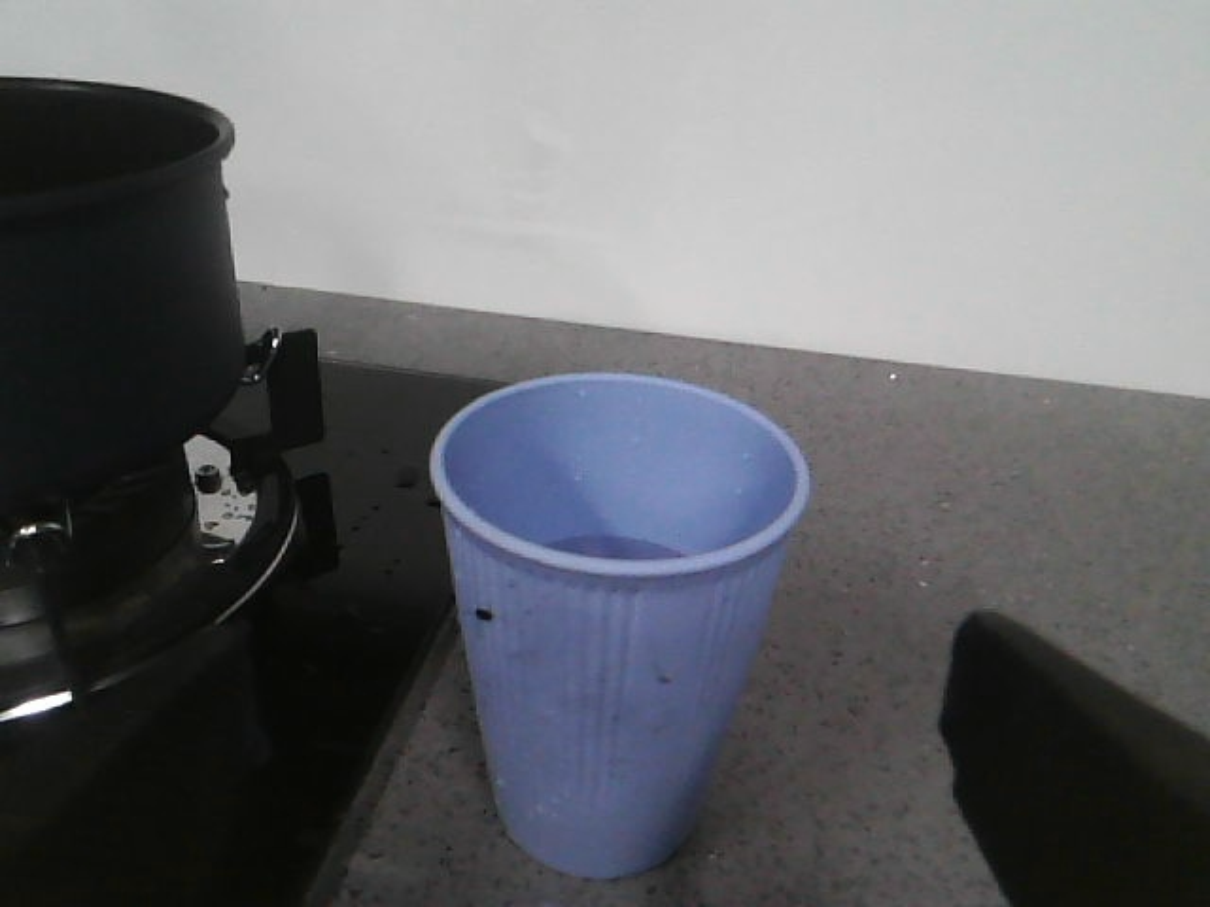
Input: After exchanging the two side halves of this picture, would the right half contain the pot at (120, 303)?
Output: Yes
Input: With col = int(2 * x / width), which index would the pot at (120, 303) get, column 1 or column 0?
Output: Column 0
